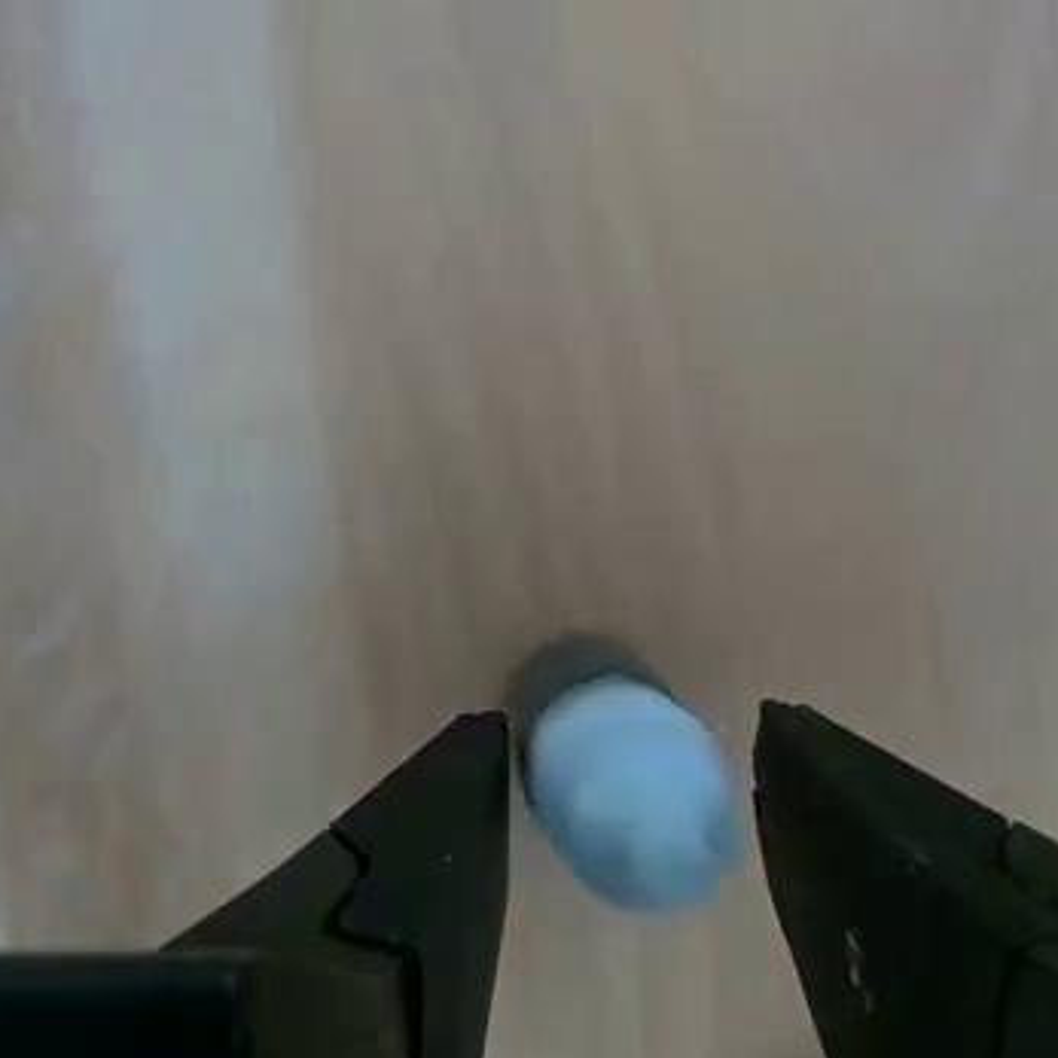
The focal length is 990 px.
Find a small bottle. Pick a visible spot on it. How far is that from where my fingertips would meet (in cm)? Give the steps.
Where the fingertips would meet: pixel (624, 731), depth: about 11.0 cm
Small bottle: pixel (623, 782), depth: about 9.8 cm
Ahead = object depth - fingertip depth = 9.8 - 11.0 = -1.2 cm
Right of the fingertips: about -0.1 cm
Down from the fingertips: about 0.3 cm
Distance = sqrt(ahead^2 + right^2 + down^2) = sqrt((-1.2)^2 + (-0.1)^2 + 0.3^2) = 1.2 cm
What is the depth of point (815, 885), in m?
0.087
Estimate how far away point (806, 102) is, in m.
0.120
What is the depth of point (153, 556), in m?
0.117
